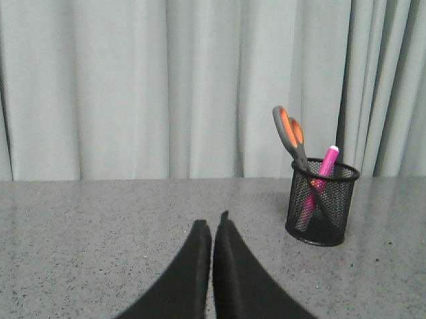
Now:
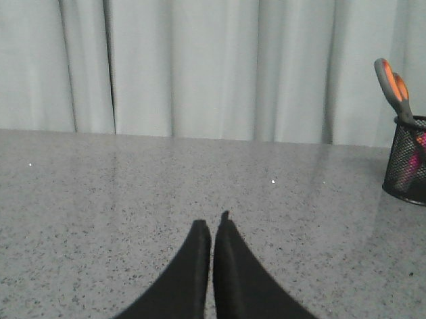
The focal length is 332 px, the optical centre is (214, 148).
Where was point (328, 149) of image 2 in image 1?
[240, 183]
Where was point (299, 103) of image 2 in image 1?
[211, 139]
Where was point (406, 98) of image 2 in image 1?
[301, 142]
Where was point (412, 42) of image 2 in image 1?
[308, 81]
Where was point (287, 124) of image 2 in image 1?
[200, 160]
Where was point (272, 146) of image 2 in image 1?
[186, 185]
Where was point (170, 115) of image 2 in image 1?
[76, 156]
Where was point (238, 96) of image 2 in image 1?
[150, 135]
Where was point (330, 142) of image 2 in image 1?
[242, 175]
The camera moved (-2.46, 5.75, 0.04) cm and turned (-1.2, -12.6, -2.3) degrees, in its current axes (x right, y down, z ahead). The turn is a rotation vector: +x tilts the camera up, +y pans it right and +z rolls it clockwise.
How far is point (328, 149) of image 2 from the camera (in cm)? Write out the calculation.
Same point in image 1: (240, 183)
Lens distortion: small
Without the rotation = (240, 183) rotated by (1.2, 12.6, 2.3) degrees = (314, 180)
Parallax in y = 180 - 149 = 31 px
Pixels from centre = 180 - 148 = 32 px
Depth = (focal length * move down - pixels from centre * move ahead) / parallax = (332 * 5.75 - 32 * 0.04) / 31 = (1909 - 1.28) / 31 = 1907.72 / 31 = 61.5 cm
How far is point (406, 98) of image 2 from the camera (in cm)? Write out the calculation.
Same point in image 1: (301, 142)
Lens distortion: small
Without the rotation = (301, 142) rotated by (1.2, 12.6, 2.3) degrees = (386, 140)
Parallax in y = 140 - 98 = 42 px
Pixels from centre = 140 - 148 = -8 px
Depth = (focal length * move down - pixels from centre * move ahead) / parallax = (332 * 5.75 - (-8) * 0.04) / 42 = (1909 - (-0.32)) / 42 = 1909.32 / 42 = 45.5 cm
